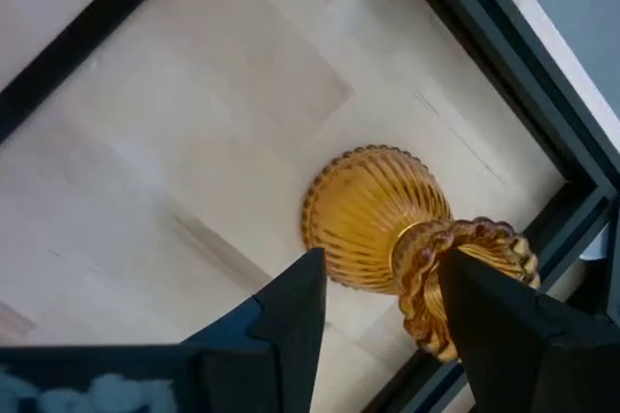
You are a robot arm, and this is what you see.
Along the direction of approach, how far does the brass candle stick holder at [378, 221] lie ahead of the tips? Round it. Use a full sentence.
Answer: The approach depth from the fingertips to the brass candle stick holder is about 4 centimetres.
